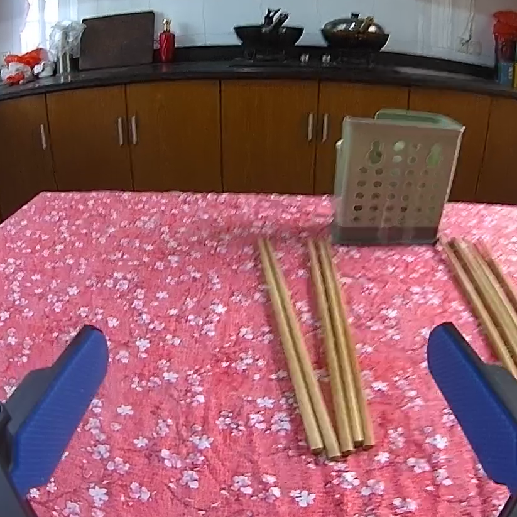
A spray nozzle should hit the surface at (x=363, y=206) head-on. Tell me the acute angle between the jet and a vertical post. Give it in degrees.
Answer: 89
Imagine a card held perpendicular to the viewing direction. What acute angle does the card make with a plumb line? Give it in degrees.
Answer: 31
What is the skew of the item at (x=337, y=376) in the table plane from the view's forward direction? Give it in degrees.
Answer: 1
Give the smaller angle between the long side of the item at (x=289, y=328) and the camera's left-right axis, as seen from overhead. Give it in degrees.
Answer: 83
